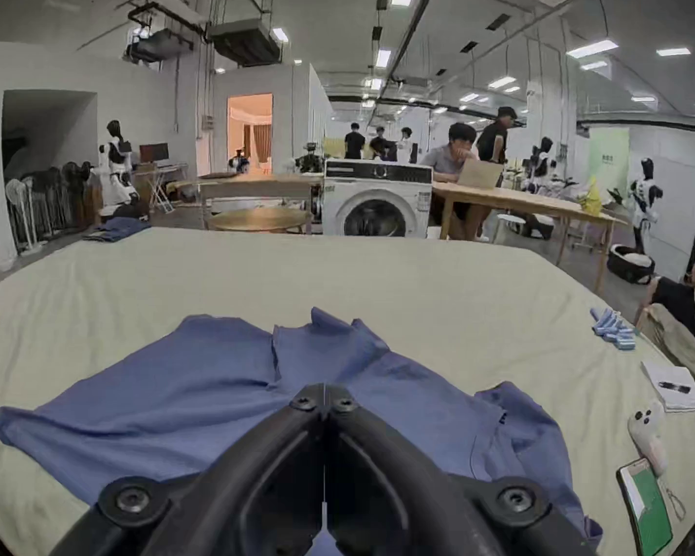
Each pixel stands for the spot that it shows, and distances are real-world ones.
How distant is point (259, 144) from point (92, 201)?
407.3 cm

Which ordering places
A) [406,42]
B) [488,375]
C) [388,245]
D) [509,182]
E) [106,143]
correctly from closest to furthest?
1. [488,375]
2. [388,245]
3. [106,143]
4. [406,42]
5. [509,182]

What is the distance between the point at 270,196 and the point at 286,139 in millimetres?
4886

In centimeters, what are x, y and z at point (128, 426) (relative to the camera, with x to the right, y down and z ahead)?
(-25.2, 18.1, 22.5)

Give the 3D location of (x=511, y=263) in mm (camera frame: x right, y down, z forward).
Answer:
(581, -44, 873)

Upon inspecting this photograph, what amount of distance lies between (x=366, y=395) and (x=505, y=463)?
0.606ft

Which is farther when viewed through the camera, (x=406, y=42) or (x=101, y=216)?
(x=406, y=42)

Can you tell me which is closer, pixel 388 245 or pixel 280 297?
pixel 280 297

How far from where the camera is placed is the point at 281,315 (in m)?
0.515

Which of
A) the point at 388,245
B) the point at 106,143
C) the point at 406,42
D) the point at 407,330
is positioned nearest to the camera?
the point at 407,330

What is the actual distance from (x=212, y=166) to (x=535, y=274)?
22.077 feet

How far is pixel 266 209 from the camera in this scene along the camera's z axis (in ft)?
6.957

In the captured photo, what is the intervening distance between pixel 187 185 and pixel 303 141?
16.357 feet

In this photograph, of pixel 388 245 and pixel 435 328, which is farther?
pixel 388 245

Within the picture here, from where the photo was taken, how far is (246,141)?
591.5 centimetres

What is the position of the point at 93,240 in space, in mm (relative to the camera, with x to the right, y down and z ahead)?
(-1040, -143, 804)

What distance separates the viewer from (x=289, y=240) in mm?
977

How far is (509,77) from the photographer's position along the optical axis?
5.012 metres

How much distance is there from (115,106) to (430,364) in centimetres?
584.7

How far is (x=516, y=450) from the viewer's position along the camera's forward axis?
0.790 feet

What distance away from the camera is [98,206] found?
3.227m

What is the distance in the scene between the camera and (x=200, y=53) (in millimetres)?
4054

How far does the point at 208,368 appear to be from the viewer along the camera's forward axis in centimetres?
33.9
